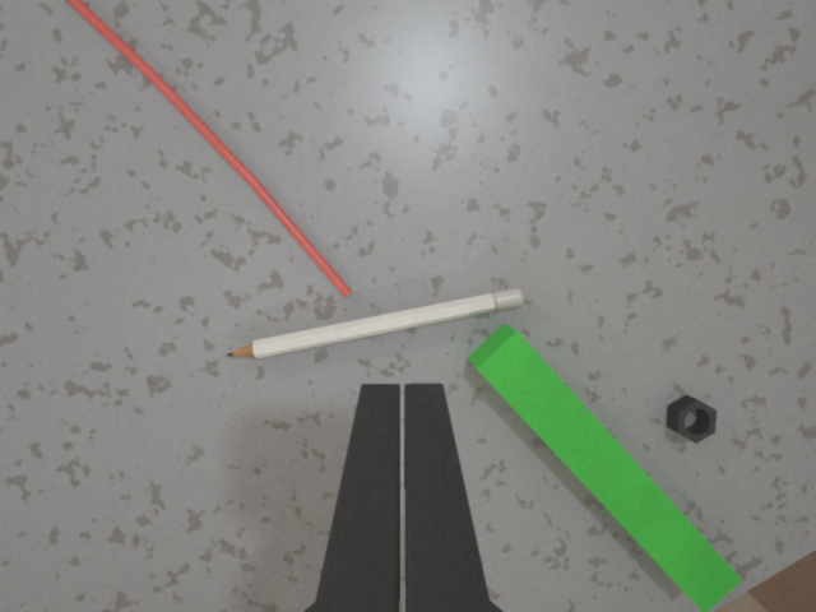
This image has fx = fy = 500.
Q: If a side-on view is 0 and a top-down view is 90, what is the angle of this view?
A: Approx. 83°
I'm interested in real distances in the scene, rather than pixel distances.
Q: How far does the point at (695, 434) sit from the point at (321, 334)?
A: Approx. 157 millimeters
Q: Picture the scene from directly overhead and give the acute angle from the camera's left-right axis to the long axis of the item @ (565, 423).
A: Approx. 47°
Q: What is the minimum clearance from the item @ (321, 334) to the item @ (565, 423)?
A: Approx. 6 millimeters
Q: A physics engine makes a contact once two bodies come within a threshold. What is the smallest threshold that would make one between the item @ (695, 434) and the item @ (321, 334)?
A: Approx. 78 millimeters
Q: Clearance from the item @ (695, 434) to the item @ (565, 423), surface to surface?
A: Approx. 21 millimeters
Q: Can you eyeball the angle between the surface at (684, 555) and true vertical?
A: Approx. 90°
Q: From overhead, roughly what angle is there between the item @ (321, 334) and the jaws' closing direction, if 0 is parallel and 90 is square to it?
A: Approx. 11°
